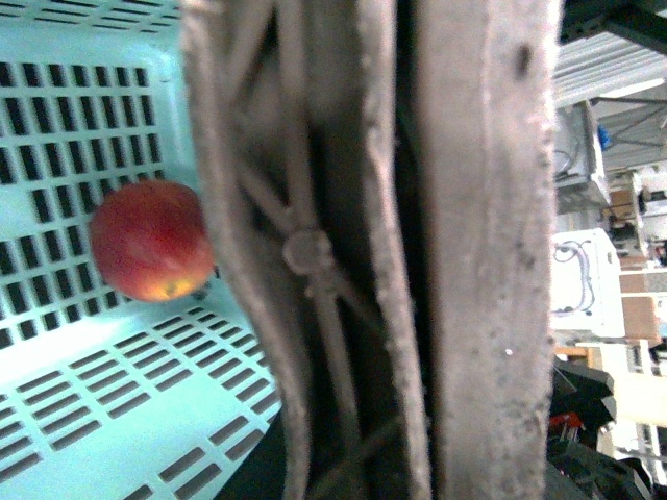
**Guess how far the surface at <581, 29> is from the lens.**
0.602 m

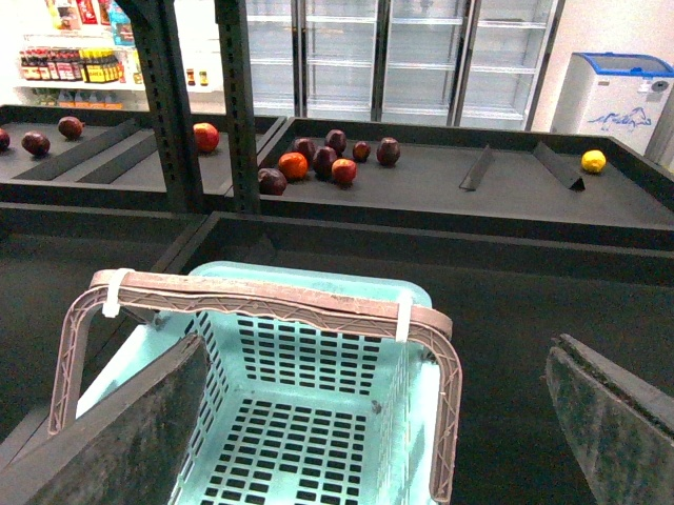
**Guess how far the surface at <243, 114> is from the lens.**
0.774 m

